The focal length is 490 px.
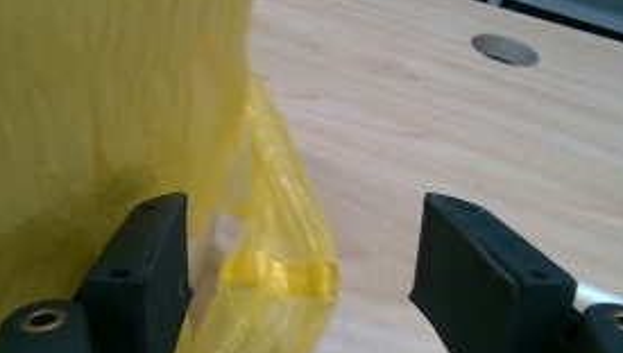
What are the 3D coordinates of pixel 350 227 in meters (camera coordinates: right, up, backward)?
(0.016, -0.023, -0.219)

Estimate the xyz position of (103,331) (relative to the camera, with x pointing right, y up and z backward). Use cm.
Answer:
(-2.8, -2.1, -6.4)

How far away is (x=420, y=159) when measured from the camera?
0.868 ft

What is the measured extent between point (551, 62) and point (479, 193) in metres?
0.185

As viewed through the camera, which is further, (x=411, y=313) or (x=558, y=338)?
(x=411, y=313)

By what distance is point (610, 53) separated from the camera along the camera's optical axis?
0.413 meters

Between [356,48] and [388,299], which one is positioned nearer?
[388,299]

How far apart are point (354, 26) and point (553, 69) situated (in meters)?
0.145

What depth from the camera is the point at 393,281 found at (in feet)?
0.655

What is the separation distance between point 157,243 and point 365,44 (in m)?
0.307

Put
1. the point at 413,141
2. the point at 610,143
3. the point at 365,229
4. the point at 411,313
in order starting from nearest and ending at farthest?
the point at 411,313, the point at 365,229, the point at 413,141, the point at 610,143

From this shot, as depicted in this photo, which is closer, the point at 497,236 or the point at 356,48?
the point at 497,236

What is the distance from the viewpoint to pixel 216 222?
0.643 feet

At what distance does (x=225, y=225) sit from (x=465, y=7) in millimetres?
336

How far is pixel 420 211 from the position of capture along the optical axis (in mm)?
234

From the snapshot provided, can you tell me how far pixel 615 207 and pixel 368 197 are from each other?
12.8cm

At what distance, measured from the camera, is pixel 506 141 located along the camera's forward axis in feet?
0.958

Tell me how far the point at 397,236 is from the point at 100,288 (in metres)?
0.170

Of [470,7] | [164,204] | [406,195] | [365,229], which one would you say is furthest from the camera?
[470,7]

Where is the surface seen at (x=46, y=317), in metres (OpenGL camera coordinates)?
(-0.035, -0.019, -0.061)

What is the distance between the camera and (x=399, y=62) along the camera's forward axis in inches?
13.58

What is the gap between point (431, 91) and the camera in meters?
0.321

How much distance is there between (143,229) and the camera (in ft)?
0.260
